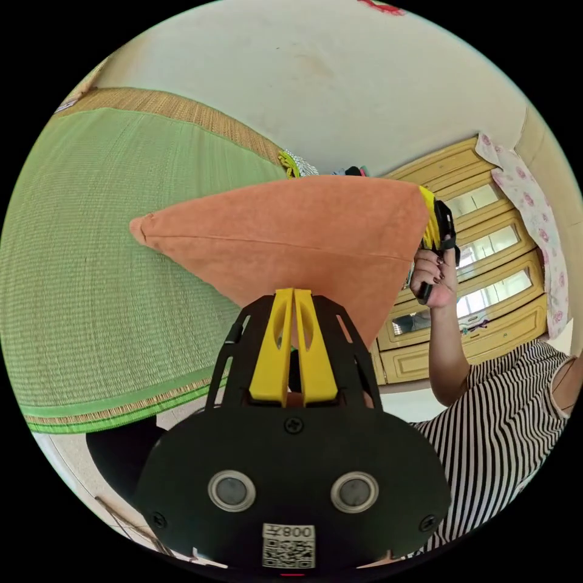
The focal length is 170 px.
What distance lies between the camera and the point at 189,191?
0.32 m

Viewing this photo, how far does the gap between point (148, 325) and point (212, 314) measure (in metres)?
0.12

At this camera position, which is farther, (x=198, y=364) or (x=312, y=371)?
(x=198, y=364)

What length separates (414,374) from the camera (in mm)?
1404

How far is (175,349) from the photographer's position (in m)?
0.23

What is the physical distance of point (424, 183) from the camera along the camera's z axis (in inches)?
42.45

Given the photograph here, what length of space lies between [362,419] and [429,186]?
1.89 meters

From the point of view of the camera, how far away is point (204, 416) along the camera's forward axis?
47 millimetres

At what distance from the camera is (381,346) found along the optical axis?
63.46 inches

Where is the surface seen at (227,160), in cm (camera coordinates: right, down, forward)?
(-23.0, -47.5, 45.5)

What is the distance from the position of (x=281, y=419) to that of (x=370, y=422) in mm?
31

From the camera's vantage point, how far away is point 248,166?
53.4 centimetres

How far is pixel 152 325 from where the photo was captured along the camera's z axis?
21.3cm

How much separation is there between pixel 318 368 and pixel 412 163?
6.665 feet

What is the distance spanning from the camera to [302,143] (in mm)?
848

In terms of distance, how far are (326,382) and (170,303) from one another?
28.6 cm

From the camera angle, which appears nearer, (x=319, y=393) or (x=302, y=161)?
(x=319, y=393)

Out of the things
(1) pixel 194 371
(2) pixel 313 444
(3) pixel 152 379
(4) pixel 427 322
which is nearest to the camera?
(2) pixel 313 444

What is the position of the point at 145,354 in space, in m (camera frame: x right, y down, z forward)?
(-0.225, 0.087, 0.192)

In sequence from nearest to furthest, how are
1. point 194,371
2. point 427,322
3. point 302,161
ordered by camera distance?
point 194,371 < point 302,161 < point 427,322

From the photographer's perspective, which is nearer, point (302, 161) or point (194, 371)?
point (194, 371)

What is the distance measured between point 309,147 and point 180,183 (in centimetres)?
102.1

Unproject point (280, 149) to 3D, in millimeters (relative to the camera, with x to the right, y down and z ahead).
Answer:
(-80, -926, 836)
